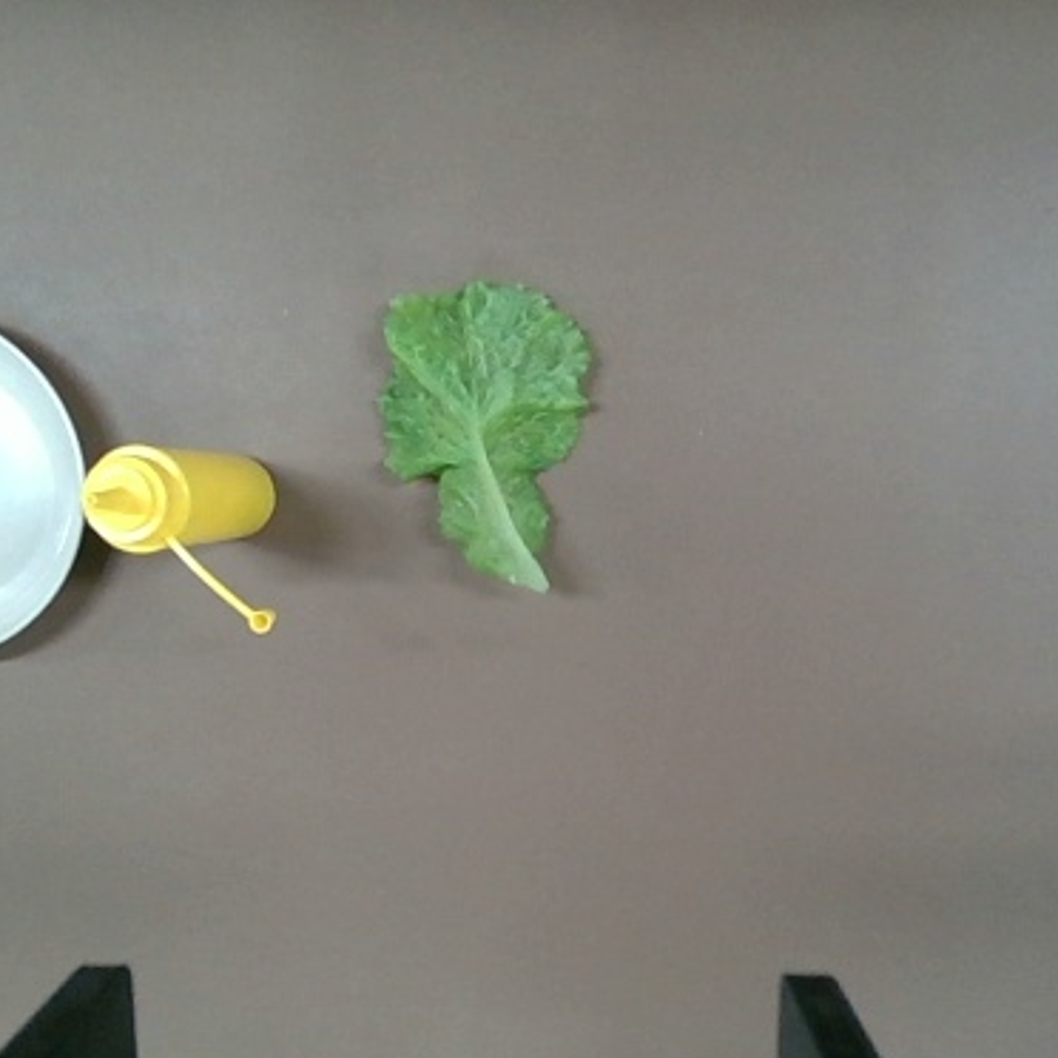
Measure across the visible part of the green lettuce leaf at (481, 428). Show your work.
Real size ≈ 15.1 cm
Edges: (472, 562), (492, 284)
Size in the image = √((492 − 472)² + (562 − 284)²) = 279 px
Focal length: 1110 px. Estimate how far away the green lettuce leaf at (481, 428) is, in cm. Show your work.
Depth = focal length × real size / size in the image = 1110 × 15.1 / 279 = 60.1 cm
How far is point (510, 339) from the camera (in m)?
0.596
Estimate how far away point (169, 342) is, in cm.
61.9
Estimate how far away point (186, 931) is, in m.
0.658
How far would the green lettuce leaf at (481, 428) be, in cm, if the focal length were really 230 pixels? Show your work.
Depth = focal length × real size / size in the image = 230 × 15.1 / 279 = 12.4 cm
